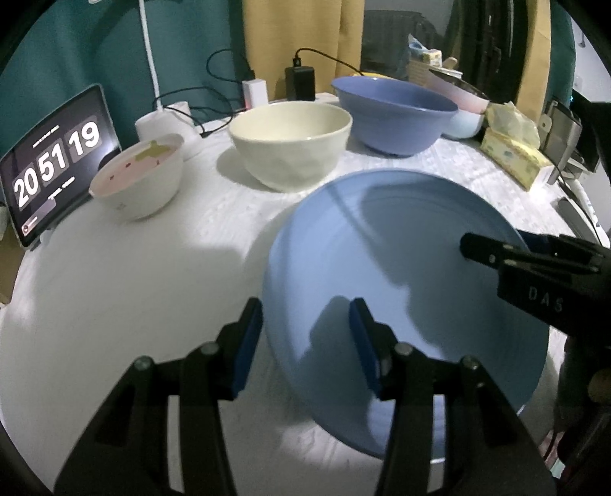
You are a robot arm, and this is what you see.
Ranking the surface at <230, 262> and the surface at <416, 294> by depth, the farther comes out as the surface at <230, 262>.
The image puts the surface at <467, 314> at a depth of 126 millimetres.
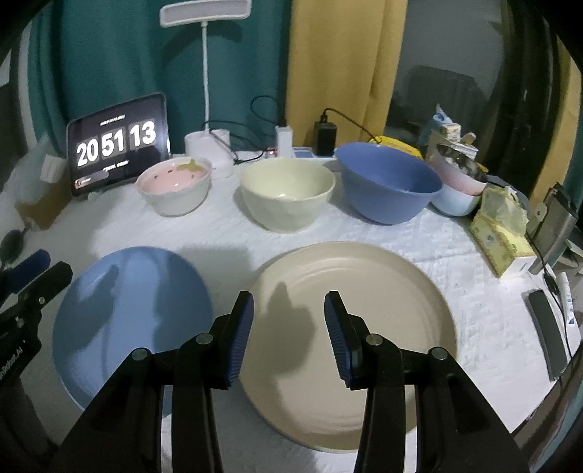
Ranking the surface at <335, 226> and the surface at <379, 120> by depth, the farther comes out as the surface at <379, 120>.
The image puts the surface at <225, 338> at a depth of 78 millimetres.
